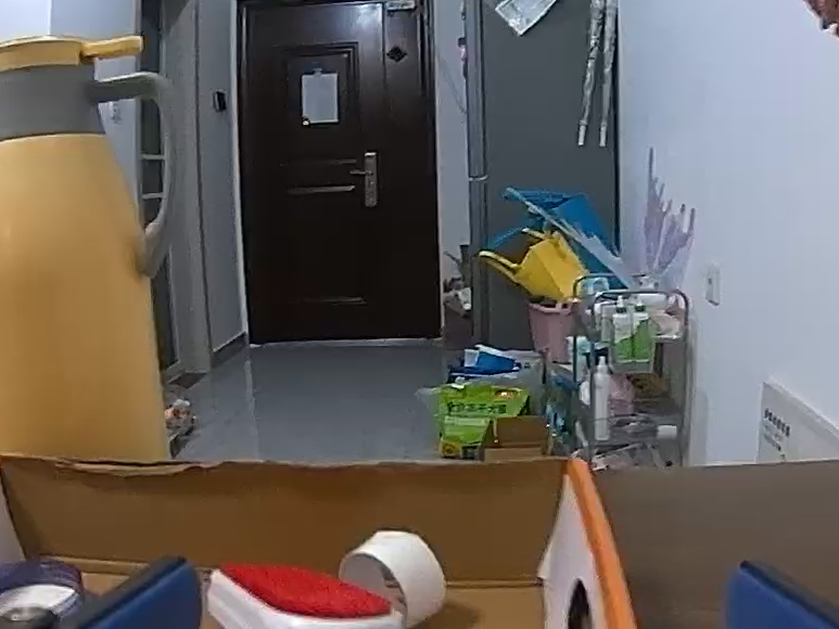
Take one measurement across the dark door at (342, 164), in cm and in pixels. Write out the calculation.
Real size ≈ 117.6 cm
Edge pixels: (241, 167), (436, 162)
Apparent size = √((436 - 241)² + (167 - 162)²) = 195 px
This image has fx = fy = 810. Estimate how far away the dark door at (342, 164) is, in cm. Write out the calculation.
Distance from the camera = focal length × real size / apparent size = 810 × 117.6 / 195 = 488.5 cm
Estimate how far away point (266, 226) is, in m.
4.700
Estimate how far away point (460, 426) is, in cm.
275.3
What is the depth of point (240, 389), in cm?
391.5
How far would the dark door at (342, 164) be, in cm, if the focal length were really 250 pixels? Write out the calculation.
Distance from the camera = focal length × real size / apparent size = 250 × 117.6 / 195 = 150.8 cm
